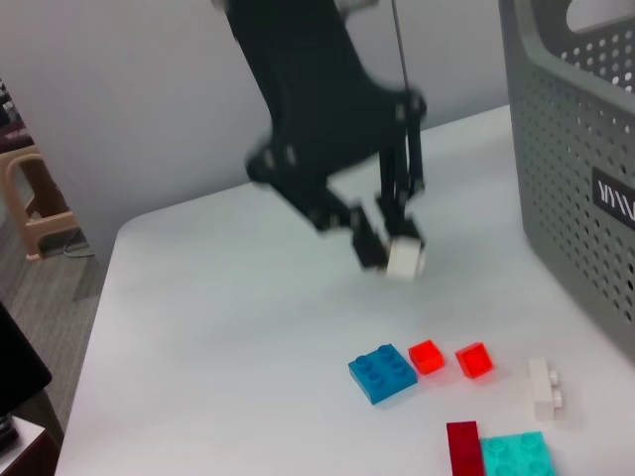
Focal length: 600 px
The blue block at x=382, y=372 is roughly 3.2 cm across.
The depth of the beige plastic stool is 234.9 cm.
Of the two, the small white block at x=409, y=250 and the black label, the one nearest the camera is the black label.
